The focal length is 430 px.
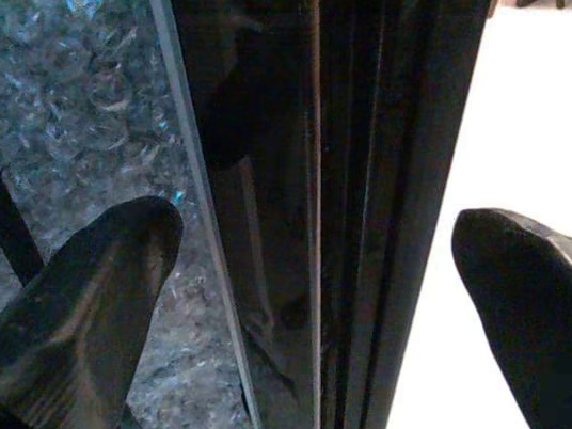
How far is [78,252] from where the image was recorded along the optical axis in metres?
0.07

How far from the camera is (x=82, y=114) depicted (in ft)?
0.31

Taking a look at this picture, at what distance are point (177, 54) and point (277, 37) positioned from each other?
0.80 inches

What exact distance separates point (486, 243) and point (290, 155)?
4.5 cm

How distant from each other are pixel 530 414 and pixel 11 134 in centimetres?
11.8

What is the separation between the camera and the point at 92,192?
0.11 m

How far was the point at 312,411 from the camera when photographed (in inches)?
8.17

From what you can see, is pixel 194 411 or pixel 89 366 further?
pixel 194 411

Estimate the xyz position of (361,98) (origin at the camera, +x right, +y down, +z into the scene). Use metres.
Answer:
(0.018, -0.028, 0.105)

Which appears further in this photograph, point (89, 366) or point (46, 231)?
point (46, 231)

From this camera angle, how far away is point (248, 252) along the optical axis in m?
0.12

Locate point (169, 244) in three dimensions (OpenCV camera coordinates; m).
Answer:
(-0.025, 0.006, 0.091)

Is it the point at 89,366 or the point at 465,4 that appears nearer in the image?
the point at 89,366

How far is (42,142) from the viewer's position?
9.8cm

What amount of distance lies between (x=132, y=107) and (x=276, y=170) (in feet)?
0.12

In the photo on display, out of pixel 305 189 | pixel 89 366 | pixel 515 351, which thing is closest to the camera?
pixel 89 366

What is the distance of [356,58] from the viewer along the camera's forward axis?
98mm

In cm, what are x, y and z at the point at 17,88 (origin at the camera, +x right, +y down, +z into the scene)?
(-5.8, -2.7, 9.0)

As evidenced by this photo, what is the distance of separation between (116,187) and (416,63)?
3.13 inches

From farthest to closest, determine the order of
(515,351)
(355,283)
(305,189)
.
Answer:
(355,283)
(305,189)
(515,351)

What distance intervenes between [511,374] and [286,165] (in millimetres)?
61

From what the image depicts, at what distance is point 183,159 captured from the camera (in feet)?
0.37

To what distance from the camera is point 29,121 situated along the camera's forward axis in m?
0.10
